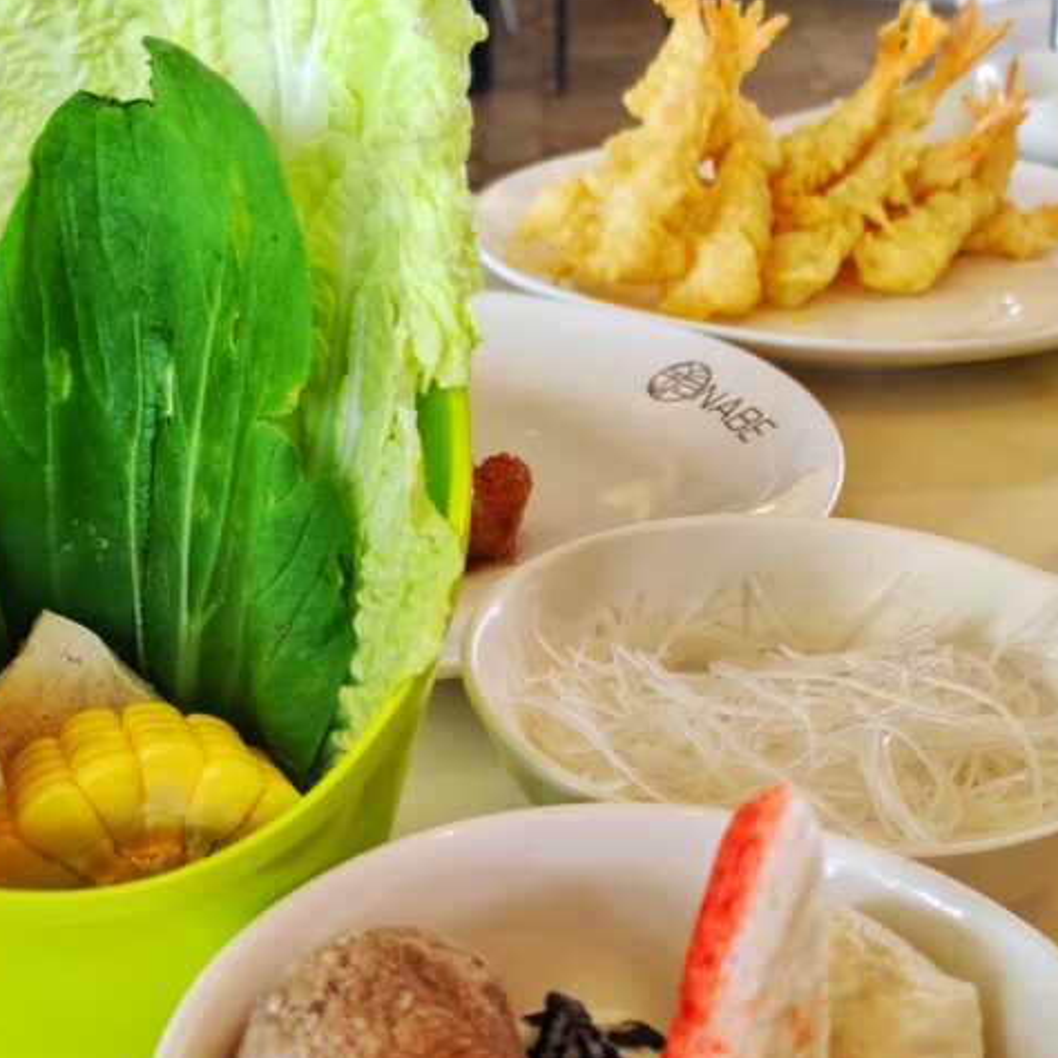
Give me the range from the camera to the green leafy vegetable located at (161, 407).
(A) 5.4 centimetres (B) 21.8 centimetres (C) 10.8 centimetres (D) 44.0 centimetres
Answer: D
